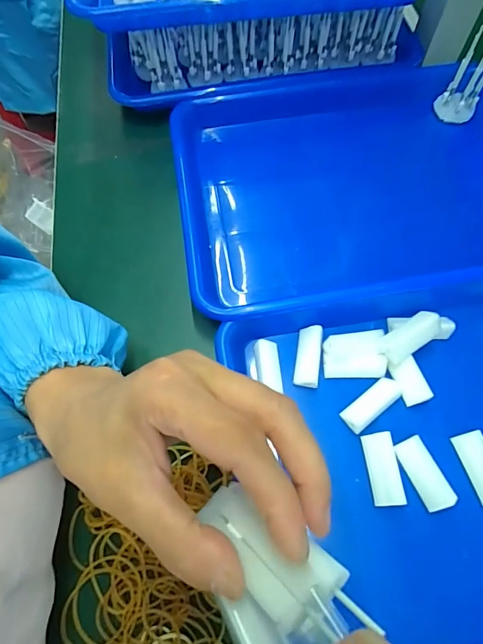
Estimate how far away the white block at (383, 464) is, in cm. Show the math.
Endpoints: (375, 433), (391, 506)
Physical size ≈ 5.1 cm
Size in the image = √((391 - 375)² + (506 - 433)²) = 75 px
Focal length ≈ 390 px
Depth = focal length × physical size / size in the image = 390 × 5.1 / 75 = 26.5 cm
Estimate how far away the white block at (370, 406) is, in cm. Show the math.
Endpoints: (346, 425), (396, 381)
Physical size ≈ 4.8 cm
Size in the image = √((396 - 346)² + (425 - 381)²) = 67 px
Depth = focal length × physical size / size in the image = 390 × 4.8 / 67 = 27.9 cm
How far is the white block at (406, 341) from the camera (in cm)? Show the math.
Endpoints: (384, 354), (439, 315)
Physical size ≈ 5.0 cm
Size in the image = √((439 - 384)² + (354 - 315)²) = 67 px
Depth = focal length × physical size / size in the image = 390 × 5.0 / 67 = 29.1 cm
